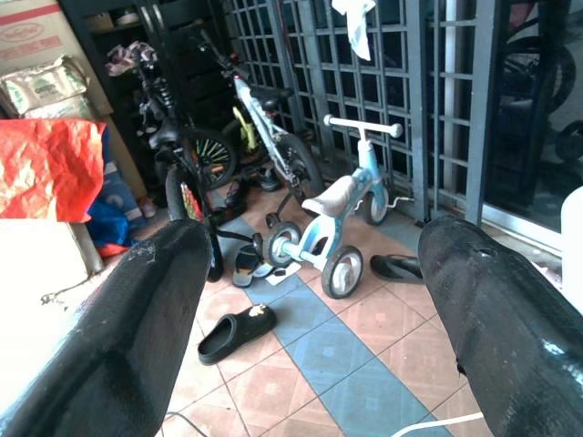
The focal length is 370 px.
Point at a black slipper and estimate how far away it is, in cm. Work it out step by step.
Location: (232, 330)
Opposite edges: (197, 353), (270, 308)
Span in pixels = √((270 - 197)² + (353 - 308)²) = 86 px
True span ≈ 25.4 cm
Depth = focal length · true span / span in pixels = 370 · 25.4 / 86 = 109.3 cm
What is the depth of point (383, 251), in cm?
132.8
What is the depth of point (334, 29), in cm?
139.1
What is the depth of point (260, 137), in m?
1.923
